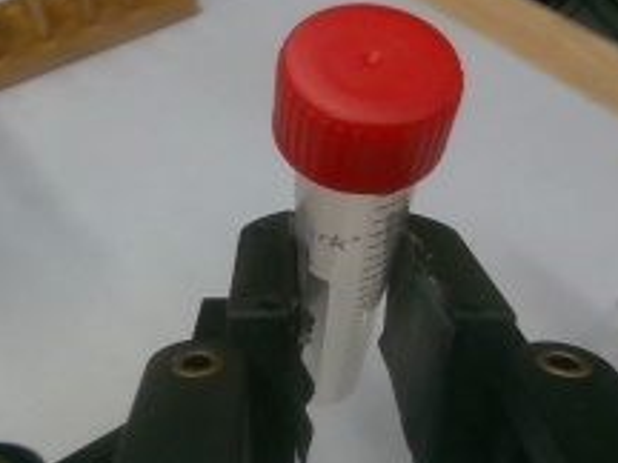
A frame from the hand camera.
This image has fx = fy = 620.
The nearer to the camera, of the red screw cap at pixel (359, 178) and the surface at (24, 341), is the red screw cap at pixel (359, 178).
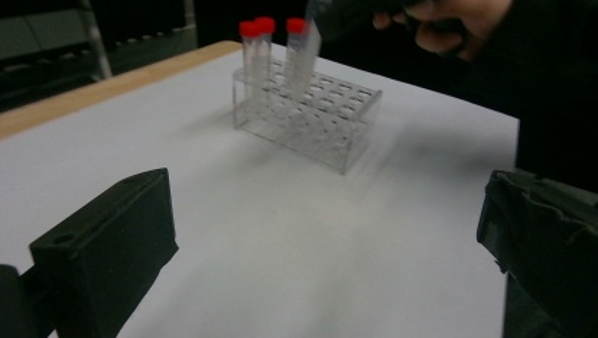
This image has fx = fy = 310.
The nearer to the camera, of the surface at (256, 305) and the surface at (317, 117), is the surface at (256, 305).
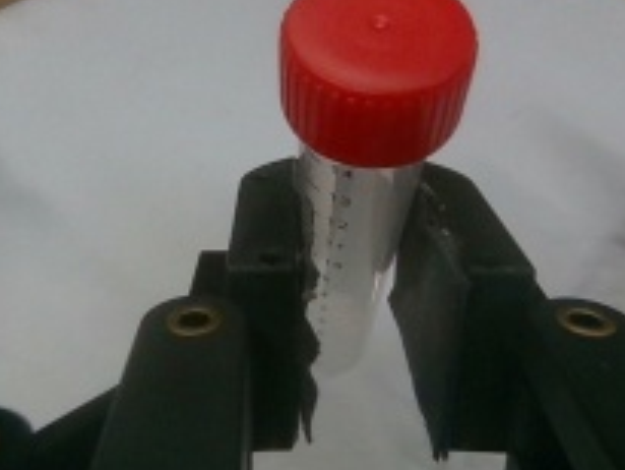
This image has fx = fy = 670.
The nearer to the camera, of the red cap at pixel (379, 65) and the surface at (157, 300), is the red cap at pixel (379, 65).
